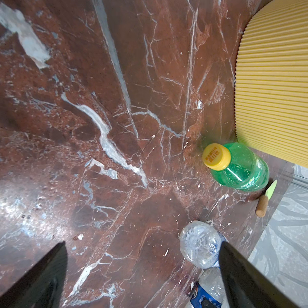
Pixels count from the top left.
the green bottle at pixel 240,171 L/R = right
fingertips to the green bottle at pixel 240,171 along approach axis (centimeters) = 13.2
